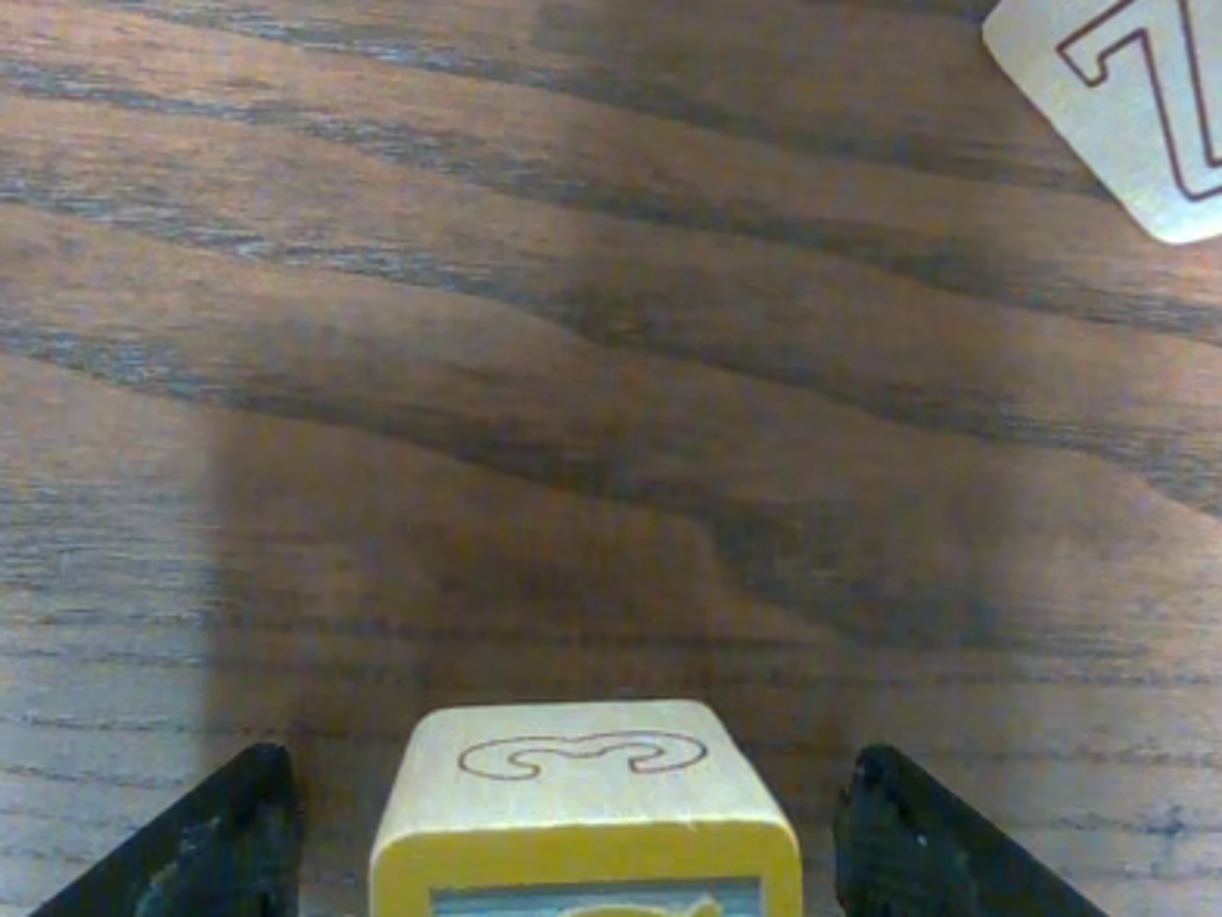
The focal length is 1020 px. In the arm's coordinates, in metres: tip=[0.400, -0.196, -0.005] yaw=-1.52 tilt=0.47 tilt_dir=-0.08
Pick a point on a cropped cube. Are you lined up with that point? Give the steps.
Cropped cube: at (586, 847)
Going straight down, the gripper lands at: (550, 806)
Error right in the picture ≈ 0.000 m
Error up in the picture ≈ 0.007 m (measured in the arm's xy plane; from this camera angle, the point appears below the landing spot)
Picture right, in the arm's axes = (cos(yaw), sin(yaw)) = (cos(-1.52), sin(-1.52)) = (0.051, -0.999)
Picture up, in the arm's axes = (-sin(yaw), cos(yaw)) = (0.999, 0.051)
Move = error right × picture right + error up × picture up = 0.000 × (0.051, -0.999) + 0.007 × (0.999, 0.051) = (0.007, 0.000) m
Target = tip + move = (0.400, -0.196) + (0.007, 0.000) = (0.407, -0.196) m
Distance to move = √(0.007² + 0.000²) = 0.007 m
Lined up (within 0.02 m)? 0.007 < 0.02, so yes
